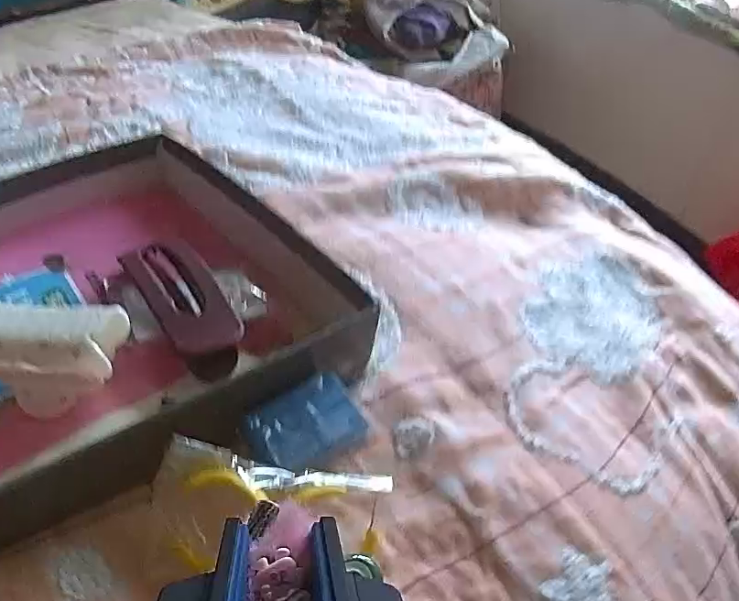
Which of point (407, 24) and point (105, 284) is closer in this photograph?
point (105, 284)

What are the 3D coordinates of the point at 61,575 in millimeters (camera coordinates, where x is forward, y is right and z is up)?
(157, -105, -93)

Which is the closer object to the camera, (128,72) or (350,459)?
(350,459)

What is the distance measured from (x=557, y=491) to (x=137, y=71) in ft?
2.00

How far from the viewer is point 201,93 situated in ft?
1.76

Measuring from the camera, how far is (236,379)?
0.19 metres

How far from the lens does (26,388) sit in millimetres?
201

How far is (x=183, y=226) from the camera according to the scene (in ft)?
1.07

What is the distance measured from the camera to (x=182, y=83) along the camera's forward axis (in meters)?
0.56

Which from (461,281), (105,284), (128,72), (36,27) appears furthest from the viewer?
(36,27)

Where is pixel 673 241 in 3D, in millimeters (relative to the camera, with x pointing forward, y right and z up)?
(1521, 916, 211)

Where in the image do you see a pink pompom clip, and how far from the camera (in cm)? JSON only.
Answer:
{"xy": [278, 571], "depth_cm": 11.8}

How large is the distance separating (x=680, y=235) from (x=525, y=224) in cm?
137.1

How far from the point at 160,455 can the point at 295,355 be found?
2.44 inches

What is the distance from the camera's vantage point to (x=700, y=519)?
9.34 inches

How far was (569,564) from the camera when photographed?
20.3 centimetres

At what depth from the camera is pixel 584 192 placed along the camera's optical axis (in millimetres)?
466

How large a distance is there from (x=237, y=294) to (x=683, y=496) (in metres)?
0.25
